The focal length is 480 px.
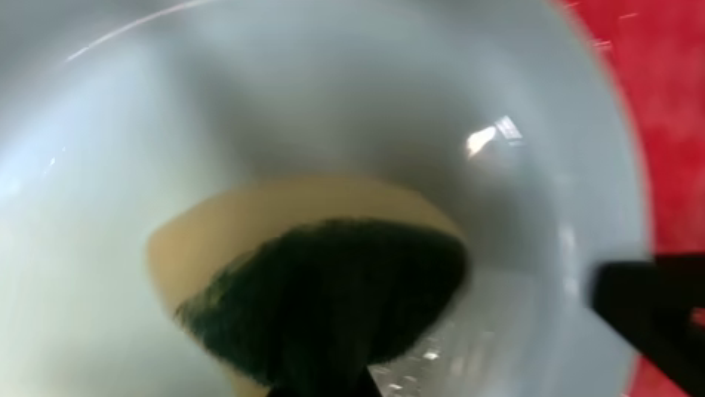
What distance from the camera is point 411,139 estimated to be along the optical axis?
11.1 centimetres

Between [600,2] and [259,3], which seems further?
[600,2]

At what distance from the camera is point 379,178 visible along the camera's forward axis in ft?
0.36

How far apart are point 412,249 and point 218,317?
48mm

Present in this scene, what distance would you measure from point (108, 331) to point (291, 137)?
0.06 meters

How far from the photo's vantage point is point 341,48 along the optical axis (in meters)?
0.10

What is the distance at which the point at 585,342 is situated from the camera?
0.438 ft

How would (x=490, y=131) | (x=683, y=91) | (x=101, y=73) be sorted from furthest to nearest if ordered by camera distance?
(x=683, y=91) > (x=490, y=131) > (x=101, y=73)

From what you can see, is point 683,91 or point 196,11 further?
point 683,91

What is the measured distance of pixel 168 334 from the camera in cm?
10.0

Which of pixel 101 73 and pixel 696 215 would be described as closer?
pixel 101 73

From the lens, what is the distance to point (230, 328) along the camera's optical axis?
0.327 feet

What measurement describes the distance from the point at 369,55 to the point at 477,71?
0.091 feet

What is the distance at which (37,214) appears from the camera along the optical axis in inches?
3.42

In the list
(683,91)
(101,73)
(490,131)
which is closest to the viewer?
(101,73)

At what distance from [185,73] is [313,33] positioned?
1.01 inches

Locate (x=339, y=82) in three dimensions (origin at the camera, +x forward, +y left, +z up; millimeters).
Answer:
(101, 3, 24)

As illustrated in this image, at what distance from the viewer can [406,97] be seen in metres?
0.11

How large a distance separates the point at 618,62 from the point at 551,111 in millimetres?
37

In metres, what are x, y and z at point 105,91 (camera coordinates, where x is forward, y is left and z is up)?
(0.086, 0.045, 0.020)

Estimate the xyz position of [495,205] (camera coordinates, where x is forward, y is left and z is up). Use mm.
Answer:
(125, -36, -2)

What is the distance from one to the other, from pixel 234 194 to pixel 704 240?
173mm

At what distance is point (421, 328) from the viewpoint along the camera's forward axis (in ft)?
0.41
